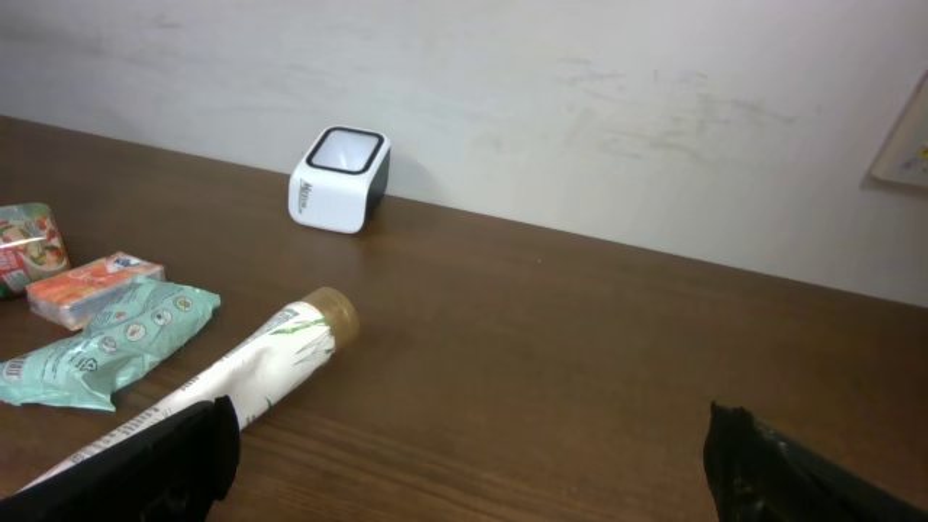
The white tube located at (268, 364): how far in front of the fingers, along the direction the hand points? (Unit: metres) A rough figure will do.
0.16 m or so.

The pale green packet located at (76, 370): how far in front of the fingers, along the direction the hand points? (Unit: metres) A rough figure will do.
0.12 m or so.

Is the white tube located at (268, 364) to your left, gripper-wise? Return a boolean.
true

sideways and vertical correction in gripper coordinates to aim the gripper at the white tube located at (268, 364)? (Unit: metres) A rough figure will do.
Move 0.12 m left and 0.11 m down.

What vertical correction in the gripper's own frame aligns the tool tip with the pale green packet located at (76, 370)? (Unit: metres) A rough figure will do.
The gripper should go 0.08 m down.

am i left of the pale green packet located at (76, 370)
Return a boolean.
false

